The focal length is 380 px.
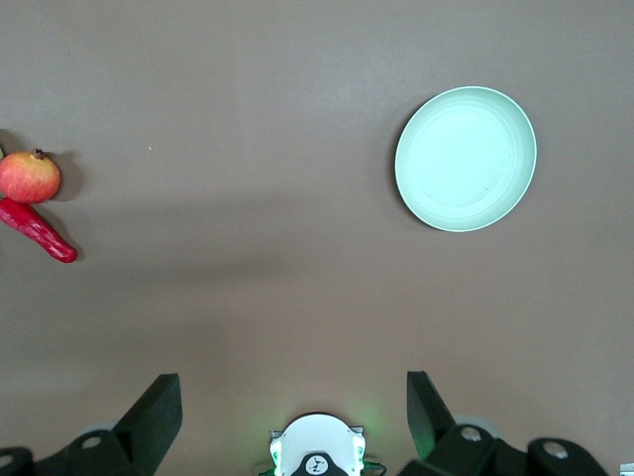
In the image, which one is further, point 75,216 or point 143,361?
point 143,361

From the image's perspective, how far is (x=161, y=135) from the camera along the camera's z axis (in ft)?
1.965

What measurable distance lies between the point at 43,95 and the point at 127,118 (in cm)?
12.8

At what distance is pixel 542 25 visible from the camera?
0.565 meters

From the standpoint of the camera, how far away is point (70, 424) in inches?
29.13

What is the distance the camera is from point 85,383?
0.716 meters

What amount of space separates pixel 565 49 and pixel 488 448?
67.2 centimetres

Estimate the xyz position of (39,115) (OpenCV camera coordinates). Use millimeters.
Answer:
(-434, -192, 587)

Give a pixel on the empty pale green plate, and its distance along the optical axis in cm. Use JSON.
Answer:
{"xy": [465, 160], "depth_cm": 61.4}

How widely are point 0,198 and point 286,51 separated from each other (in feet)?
1.652

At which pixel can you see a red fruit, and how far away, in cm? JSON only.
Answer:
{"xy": [30, 178], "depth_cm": 56.6}

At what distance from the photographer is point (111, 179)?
61.6 centimetres

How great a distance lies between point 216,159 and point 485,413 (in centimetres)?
69.5

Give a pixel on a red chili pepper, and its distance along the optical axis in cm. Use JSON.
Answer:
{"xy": [38, 231], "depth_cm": 60.5}

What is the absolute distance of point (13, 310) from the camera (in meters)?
0.673

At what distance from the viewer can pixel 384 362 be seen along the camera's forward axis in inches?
28.14

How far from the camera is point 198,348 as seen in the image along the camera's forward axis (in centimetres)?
70.0

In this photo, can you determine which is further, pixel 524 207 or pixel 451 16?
pixel 524 207

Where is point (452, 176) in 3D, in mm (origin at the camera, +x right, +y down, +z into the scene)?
(215, -103, 620)

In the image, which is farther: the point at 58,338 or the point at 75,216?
the point at 58,338
